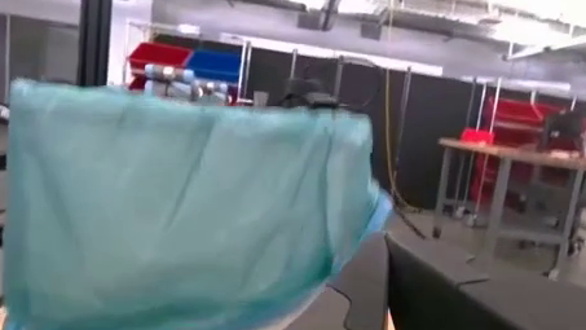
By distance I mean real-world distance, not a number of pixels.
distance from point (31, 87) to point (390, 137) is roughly 179.2 inches
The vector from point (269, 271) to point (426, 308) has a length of 7.7 inches.
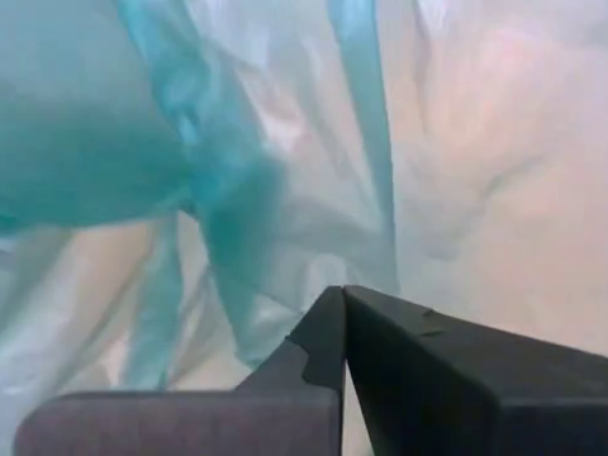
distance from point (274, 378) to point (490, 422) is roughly 1.4 inches
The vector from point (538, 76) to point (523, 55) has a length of 0.7 inches.
